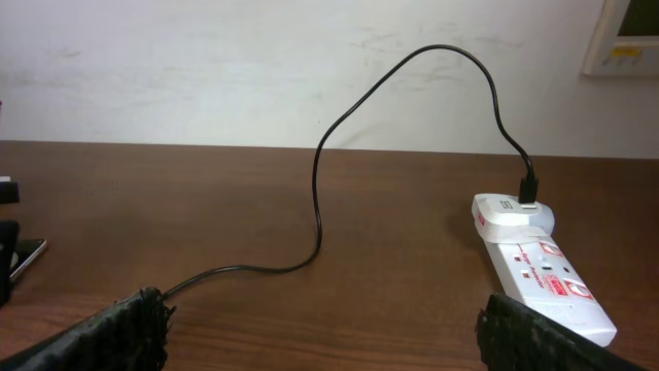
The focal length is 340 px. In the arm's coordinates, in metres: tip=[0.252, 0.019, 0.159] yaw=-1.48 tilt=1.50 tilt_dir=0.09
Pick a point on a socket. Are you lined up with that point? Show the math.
Socket: at (541, 272)
Where the gripper would land if lowered straight down: below the image
Gap right in the image ≈ 0.185 m
Gap up in the image ≈ 0.155 m
Image right, in the arm's axes = (cos(yaw), sin(yaw)) = (cos(-1.48), sin(-1.48)) = (0.091, -0.996)
Image up, in the arm's axes = (-sin(yaw), cos(yaw)) = (0.996, 0.091)
Move = gap right × image right + gap up × image up = 0.185 × (0.091, -0.996) + 0.155 × (0.996, 0.091) = (0.171, -0.170) m
New position = tip + move = (0.252, 0.019) + (0.171, -0.170) = (0.423, -0.151) m
Length of the move = √(0.171² + (-0.170)²) = 0.241 m
Lined up (within 0.02 m)? 0.241 ≥ 0.02, so no
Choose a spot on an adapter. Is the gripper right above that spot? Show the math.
Adapter: at (512, 212)
Where the gripper would land if lowered straight down: below the image
Gap right in the image ≈ 0.182 m
Gap up in the image ≈ 0.216 m
Image right, in the arm's axes = (cos(yaw), sin(yaw)) = (cos(-1.48), sin(-1.48)) = (0.091, -0.996)
Image up, in the arm's axes = (-sin(yaw), cos(yaw)) = (0.996, 0.091)
Move = gap right × image right + gap up × image up = 0.182 × (0.091, -0.996) + 0.216 × (0.996, 0.091) = (0.232, -0.162) m
New position = tip + move = (0.252, 0.019) + (0.232, -0.162) = (0.484, -0.143) m
Length of the move = √(0.232² + (-0.162)²) = 0.283 m
Lined up (within 0.02 m)? 0.283 ≥ 0.02, so no
